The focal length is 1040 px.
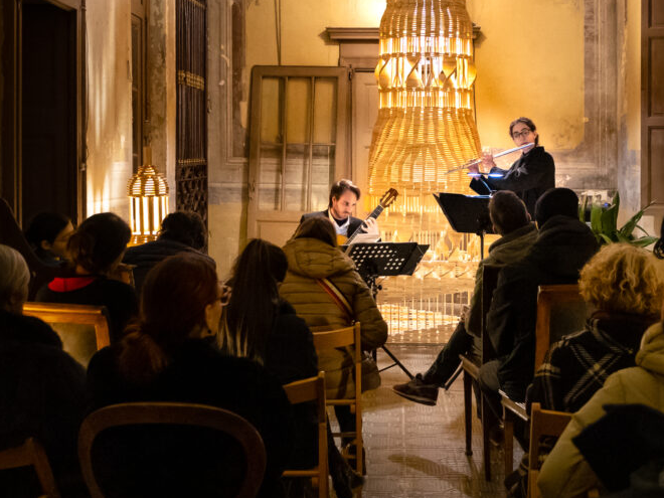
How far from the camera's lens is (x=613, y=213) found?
7.82m

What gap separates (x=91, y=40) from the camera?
7773mm

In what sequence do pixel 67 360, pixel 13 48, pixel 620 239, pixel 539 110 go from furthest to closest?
pixel 539 110 > pixel 620 239 > pixel 13 48 > pixel 67 360

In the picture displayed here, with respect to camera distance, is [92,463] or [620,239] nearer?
[92,463]

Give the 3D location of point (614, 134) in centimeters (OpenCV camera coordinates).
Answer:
(329, -133, 1184)

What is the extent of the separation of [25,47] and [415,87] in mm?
3714

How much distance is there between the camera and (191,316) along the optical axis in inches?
100

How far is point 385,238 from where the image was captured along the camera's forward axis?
10099 millimetres

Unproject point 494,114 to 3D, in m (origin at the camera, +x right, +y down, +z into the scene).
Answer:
(1.91, -1.59, 12.05)

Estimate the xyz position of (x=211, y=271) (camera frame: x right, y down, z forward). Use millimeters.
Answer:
(-294, 52, 2628)

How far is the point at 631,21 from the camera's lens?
1092 centimetres

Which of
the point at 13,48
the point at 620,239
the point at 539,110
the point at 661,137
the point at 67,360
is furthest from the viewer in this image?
the point at 539,110

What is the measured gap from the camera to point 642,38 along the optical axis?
9.64 m

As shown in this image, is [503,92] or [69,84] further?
[503,92]

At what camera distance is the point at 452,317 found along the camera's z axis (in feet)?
29.2

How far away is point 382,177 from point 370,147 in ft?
2.29

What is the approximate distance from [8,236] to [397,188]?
4607 mm

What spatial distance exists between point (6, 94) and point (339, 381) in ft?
9.76

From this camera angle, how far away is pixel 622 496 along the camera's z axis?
1257mm

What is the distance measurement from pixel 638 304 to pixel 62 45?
538 centimetres

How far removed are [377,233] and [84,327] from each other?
481 cm

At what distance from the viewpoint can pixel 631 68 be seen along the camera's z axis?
10.9 metres

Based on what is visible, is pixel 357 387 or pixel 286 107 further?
pixel 286 107
